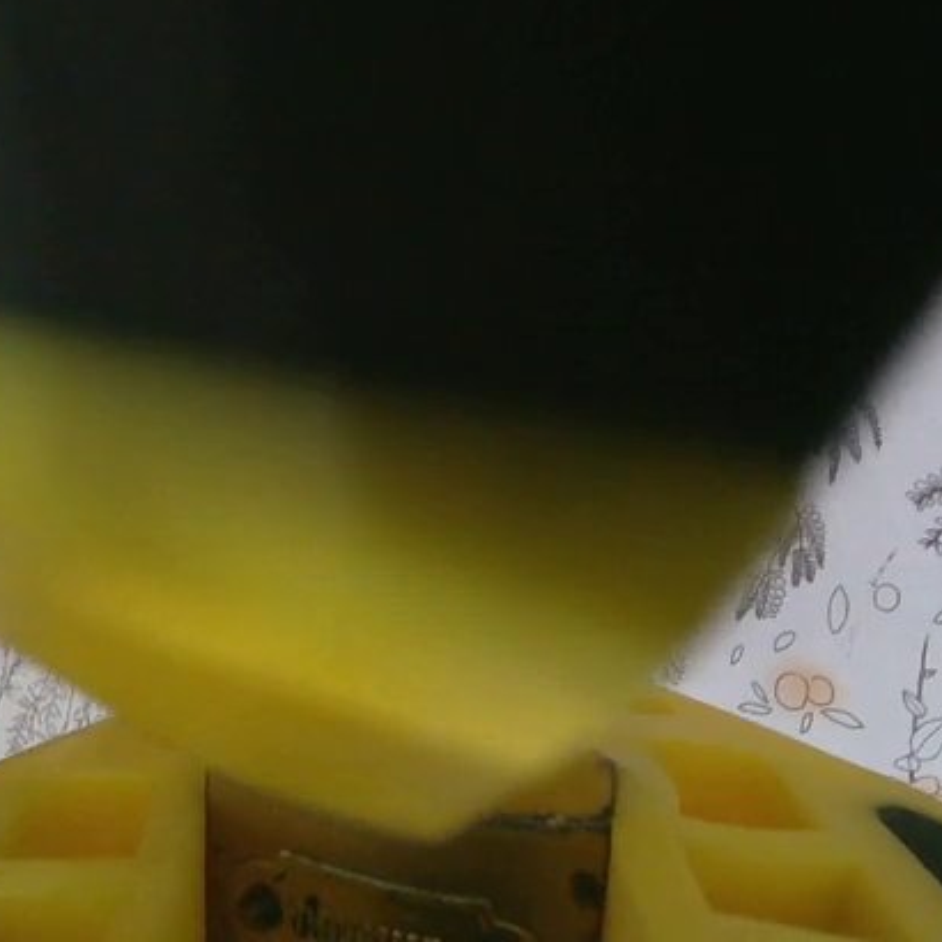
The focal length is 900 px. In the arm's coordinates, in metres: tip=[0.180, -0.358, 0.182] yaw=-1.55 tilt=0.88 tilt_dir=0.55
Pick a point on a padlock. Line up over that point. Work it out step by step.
Padlock: at (419, 885)
Where the gripper would land: (735, 669)
Offset right in the image ≈ 0.017 m (measured parallel to the ground, though from here the point appears left of the landing spot)
Offset up in the image ≈ -0.008 m
Image right, in the arm's axes = (cos(yaw), sin(yaw)) = (cos(-1.55), sin(-1.55)) = (0.021, -1.000)
Image up, in the arm's axes = (-sin(yaw), cos(yaw)) = (1.000, 0.021)
Move = offset right * image right + offset up * image up = 0.017 * (0.021, -1.000) + (-0.008) * (1.000, 0.021) = (-0.008, -0.017) m
Target = tip + move = (0.180, -0.358) + (-0.008, -0.017) = (0.172, -0.375) m
Length of the move = sqrt((-0.008)^2 + (-0.017)^2) = 0.019 m
Lined up to begin with (within 0.02 m)? 0.019 < 0.02, so yes
